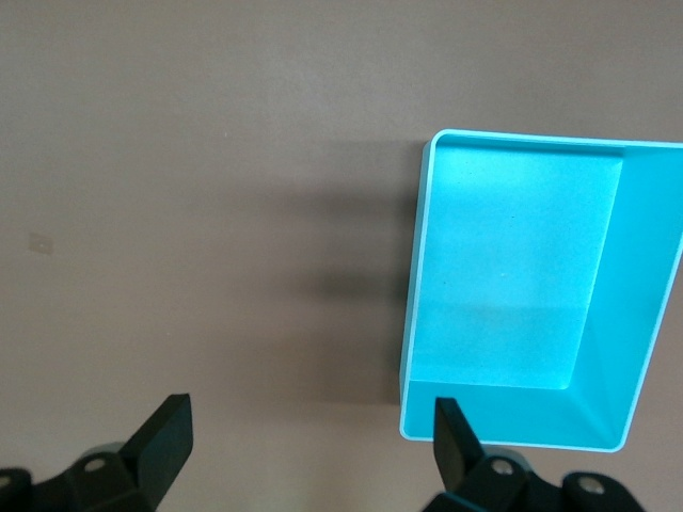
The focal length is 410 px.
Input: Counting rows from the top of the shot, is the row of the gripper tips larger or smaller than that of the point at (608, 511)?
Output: Smaller
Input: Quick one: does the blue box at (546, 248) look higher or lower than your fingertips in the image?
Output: Higher
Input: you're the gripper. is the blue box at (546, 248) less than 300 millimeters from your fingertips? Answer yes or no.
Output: No
